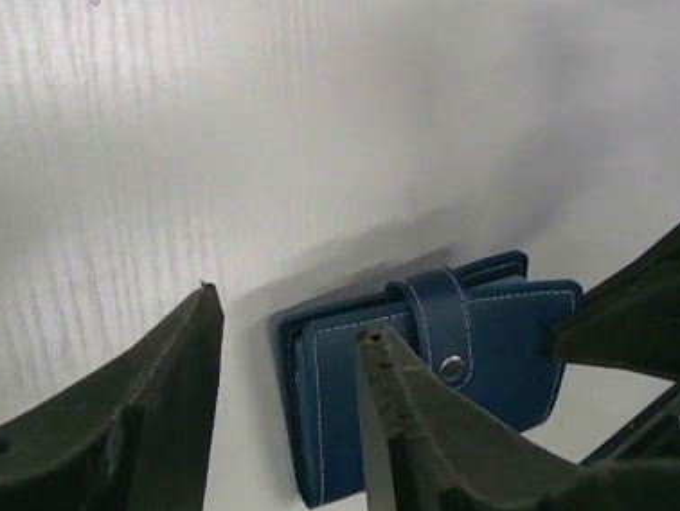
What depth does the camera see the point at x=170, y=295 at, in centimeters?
Somewhere near 21.6 cm.

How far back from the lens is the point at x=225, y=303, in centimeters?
Roughly 23.1 cm.

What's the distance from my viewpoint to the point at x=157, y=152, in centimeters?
Approximately 20.7 cm.

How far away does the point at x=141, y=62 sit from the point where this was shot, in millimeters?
The camera is 201 mm from the point at x=141, y=62.

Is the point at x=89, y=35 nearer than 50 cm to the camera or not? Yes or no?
Yes.

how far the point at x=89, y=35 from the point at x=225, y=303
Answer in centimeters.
9.2 cm

